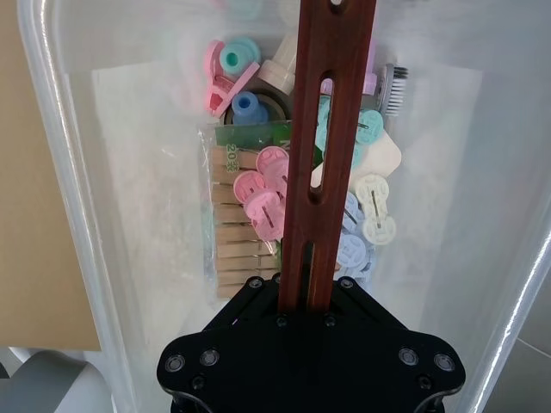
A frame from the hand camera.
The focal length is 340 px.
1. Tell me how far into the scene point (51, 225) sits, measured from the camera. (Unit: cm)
Somewhere near 36.8 cm.
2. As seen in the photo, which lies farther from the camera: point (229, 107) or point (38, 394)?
Point (38, 394) is further.
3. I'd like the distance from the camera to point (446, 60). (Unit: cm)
That's 24.1 cm.
